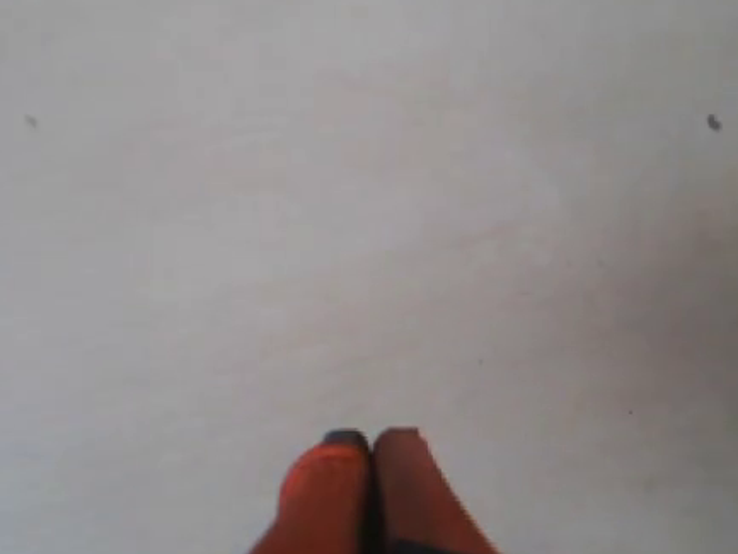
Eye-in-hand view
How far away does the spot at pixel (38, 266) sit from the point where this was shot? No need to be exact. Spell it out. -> twenty-three centimetres
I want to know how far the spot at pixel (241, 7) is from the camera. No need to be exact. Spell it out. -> twenty-four centimetres
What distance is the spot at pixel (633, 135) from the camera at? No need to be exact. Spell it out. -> twenty-six centimetres
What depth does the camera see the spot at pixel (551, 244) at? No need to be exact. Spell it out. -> twenty-five centimetres
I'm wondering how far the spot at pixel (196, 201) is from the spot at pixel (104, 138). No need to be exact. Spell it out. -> three centimetres
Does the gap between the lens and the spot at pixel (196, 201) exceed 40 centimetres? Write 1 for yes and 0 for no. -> 0
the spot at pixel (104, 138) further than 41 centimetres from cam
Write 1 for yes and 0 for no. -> 0
